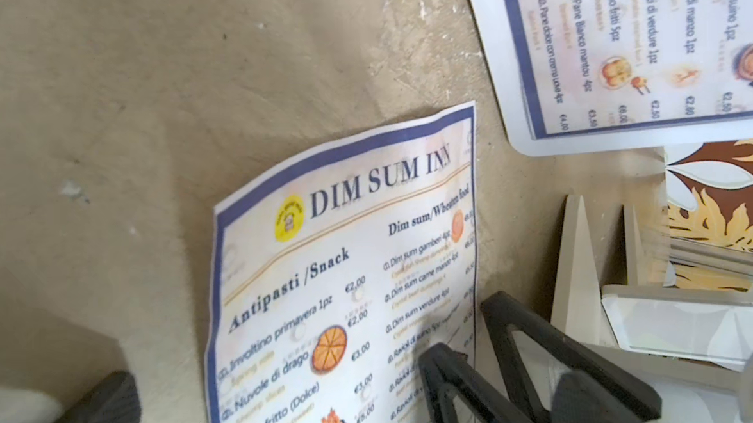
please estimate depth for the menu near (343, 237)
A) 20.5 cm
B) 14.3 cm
B
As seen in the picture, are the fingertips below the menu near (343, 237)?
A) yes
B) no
A
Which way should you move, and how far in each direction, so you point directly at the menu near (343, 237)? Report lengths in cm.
Left 0.3 cm, up 0.1 cm.
